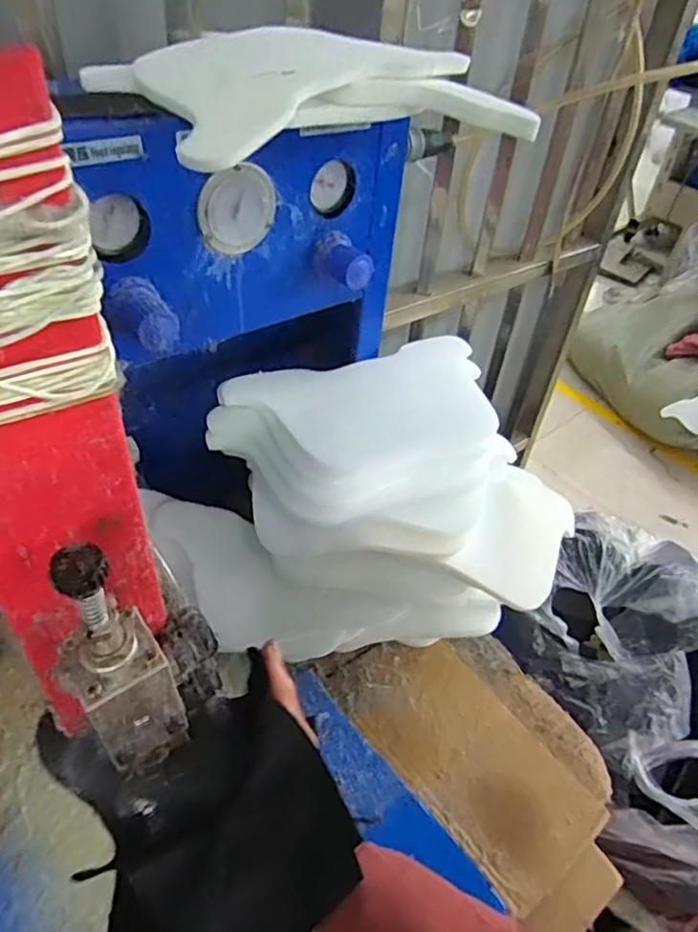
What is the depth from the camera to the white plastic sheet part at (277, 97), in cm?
39.2
